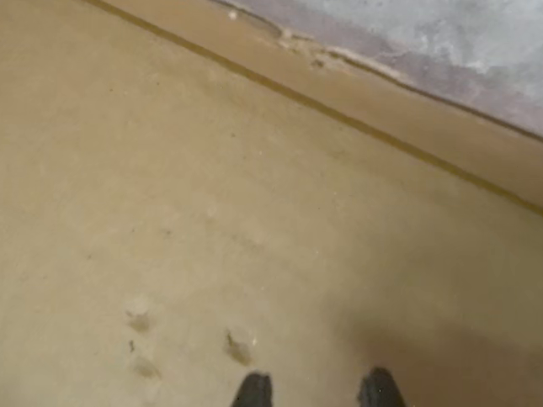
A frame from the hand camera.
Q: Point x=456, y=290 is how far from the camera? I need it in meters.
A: 0.120 m.
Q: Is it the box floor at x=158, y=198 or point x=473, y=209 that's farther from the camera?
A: The box floor at x=158, y=198.
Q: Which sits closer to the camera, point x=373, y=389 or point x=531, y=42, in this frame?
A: Point x=373, y=389.
